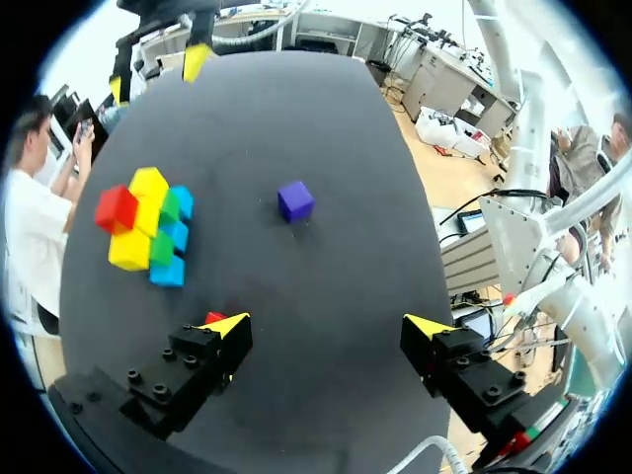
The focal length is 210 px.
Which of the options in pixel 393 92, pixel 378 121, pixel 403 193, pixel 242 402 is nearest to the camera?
pixel 242 402

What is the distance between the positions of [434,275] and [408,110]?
6.709ft

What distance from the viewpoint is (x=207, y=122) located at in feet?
0.927

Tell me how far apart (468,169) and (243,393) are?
7.176 feet

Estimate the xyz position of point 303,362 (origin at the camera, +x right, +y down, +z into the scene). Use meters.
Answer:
(-0.023, 0.127, 0.190)

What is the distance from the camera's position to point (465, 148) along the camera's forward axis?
156.0 cm

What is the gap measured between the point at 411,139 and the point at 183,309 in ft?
6.070

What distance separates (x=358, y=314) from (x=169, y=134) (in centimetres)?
42.7

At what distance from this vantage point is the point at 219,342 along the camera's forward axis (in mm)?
67

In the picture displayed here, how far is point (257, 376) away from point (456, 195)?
1696mm

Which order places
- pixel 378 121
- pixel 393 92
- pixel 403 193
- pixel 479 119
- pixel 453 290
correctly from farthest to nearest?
pixel 393 92, pixel 479 119, pixel 453 290, pixel 378 121, pixel 403 193

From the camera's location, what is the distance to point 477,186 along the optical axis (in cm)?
150.6

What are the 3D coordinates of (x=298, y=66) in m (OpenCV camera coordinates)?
(-0.070, -0.458, 0.399)

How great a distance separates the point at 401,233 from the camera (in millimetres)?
265

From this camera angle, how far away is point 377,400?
184mm

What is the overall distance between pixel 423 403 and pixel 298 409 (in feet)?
0.522

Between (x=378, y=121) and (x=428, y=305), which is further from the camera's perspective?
(x=378, y=121)

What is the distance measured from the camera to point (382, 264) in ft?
0.802

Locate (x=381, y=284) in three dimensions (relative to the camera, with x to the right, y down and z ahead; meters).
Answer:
(0.066, 0.051, 0.235)

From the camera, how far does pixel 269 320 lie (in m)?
0.200

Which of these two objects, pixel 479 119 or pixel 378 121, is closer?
pixel 378 121

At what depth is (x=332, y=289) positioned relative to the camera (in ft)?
0.733

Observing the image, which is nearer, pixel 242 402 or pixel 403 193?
pixel 242 402
